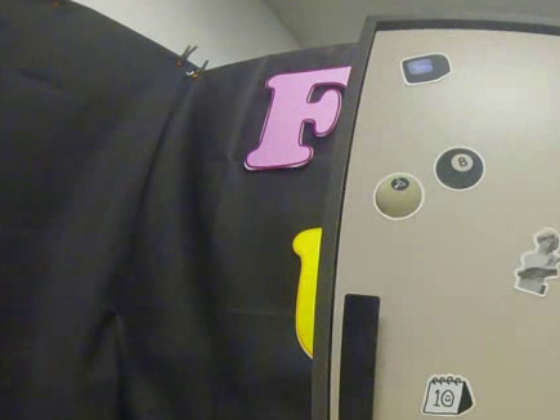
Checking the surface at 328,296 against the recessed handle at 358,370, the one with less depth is the recessed handle at 358,370.
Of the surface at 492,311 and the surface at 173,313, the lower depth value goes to the surface at 492,311.
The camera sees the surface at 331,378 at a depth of 345 millimetres.
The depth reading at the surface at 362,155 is 397 millimetres.
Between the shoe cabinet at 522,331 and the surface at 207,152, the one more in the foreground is the shoe cabinet at 522,331.
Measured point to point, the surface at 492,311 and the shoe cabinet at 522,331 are 32 millimetres apart.
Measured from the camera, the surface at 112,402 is 950 millimetres away.
